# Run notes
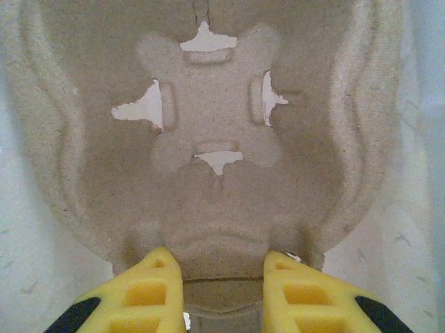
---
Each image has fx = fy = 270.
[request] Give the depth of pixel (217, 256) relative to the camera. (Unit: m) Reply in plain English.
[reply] The depth is 0.086 meters.
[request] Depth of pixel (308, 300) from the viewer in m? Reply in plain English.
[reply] I'd say 0.072 meters.
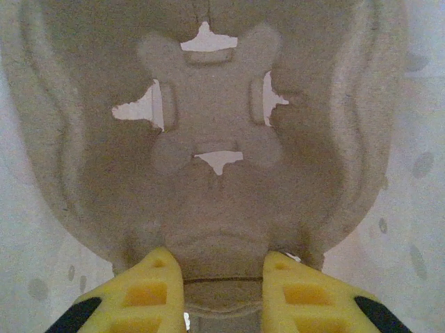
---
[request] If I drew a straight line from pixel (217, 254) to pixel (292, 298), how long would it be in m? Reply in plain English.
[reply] They're about 0.027 meters apart.
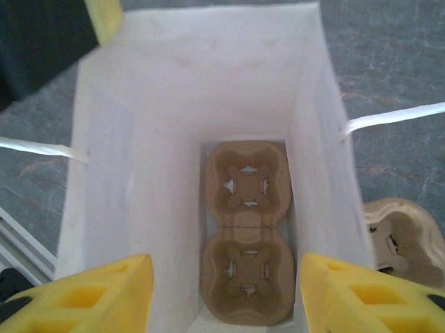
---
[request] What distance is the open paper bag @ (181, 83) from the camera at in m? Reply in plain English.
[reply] 0.196 meters, roughly.
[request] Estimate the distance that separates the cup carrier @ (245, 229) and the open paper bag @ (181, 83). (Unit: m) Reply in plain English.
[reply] Looks like 0.195 meters.
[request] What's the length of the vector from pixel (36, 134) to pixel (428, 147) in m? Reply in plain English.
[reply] Straight line: 0.587 meters.
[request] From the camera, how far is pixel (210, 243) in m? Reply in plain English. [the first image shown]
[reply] 0.086 meters, roughly.
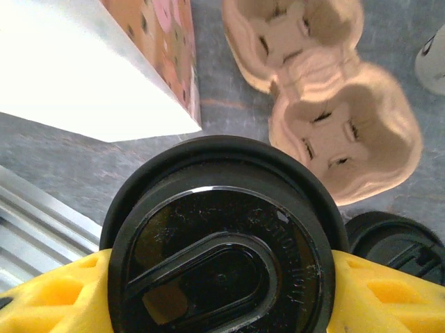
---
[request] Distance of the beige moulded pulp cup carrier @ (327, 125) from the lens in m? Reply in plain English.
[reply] About 0.252 meters.
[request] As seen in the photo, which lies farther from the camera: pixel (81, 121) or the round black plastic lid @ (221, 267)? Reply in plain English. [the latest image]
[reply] Pixel (81, 121) is further.
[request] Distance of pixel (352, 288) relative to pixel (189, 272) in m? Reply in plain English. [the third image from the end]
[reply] Roughly 0.042 meters.
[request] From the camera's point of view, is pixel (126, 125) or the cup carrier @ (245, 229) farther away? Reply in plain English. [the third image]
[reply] My answer is the cup carrier @ (245, 229).
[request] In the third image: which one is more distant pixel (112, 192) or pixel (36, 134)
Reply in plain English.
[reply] The more distant is pixel (36, 134).
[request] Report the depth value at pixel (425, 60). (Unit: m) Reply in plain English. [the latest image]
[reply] It's 0.262 meters away.
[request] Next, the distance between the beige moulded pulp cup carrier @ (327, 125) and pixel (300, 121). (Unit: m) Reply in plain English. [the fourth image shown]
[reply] About 0.026 meters, straight-line.
